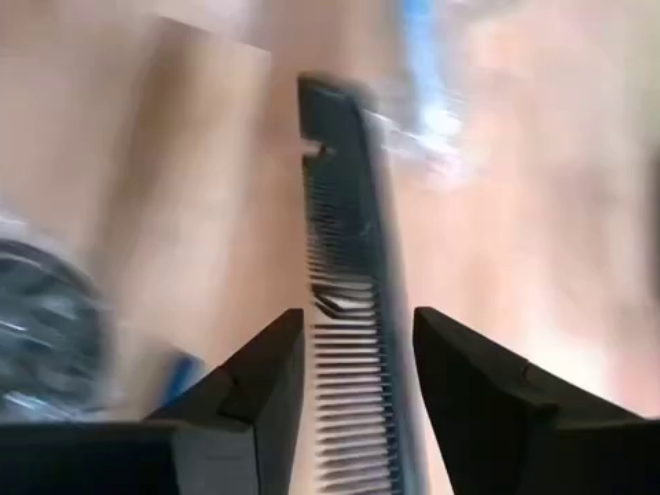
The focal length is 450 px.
Sweeping your eyes across the image from left to right, which do you reach first, the dark round disc at (6, 337) or the black comb at (344, 275)?
a: the dark round disc b: the black comb
-> a: the dark round disc
Suppose the black comb at (344, 275) slid a tiny bit right within the picture. Would its on-screen distance from the dark round disc at (6, 337) grow?
a: yes b: no
-> a: yes
